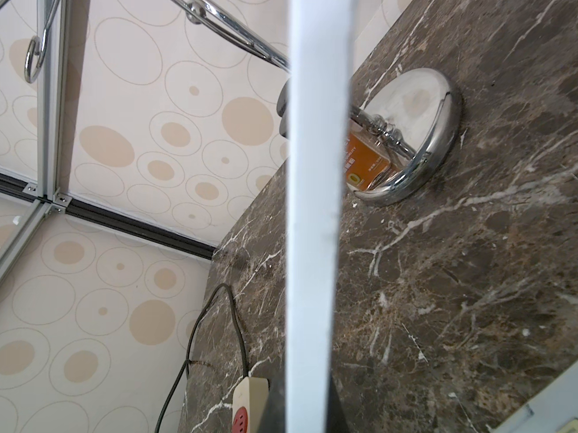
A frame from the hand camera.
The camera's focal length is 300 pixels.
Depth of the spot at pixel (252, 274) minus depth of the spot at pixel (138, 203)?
-234 mm.

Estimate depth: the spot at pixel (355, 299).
300 mm.

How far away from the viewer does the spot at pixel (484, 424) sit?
171 mm.

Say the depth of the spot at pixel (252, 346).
463 mm.

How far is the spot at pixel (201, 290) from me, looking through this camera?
874 mm.

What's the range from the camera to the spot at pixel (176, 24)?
486 mm.

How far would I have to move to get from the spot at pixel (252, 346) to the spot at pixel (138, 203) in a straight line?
521 mm.

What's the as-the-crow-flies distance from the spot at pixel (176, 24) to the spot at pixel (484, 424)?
593 mm.

